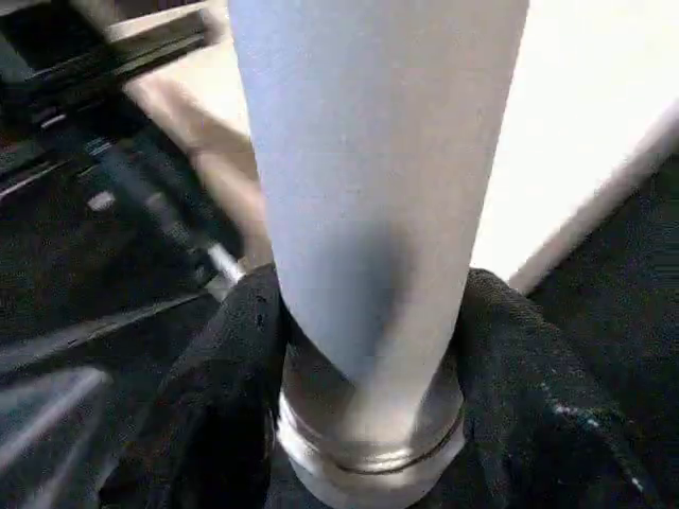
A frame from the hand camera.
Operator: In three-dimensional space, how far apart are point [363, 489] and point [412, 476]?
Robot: ~1.2 centimetres
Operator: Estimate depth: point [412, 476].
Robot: ~9.8 centimetres
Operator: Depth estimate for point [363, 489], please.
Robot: ~9.8 centimetres
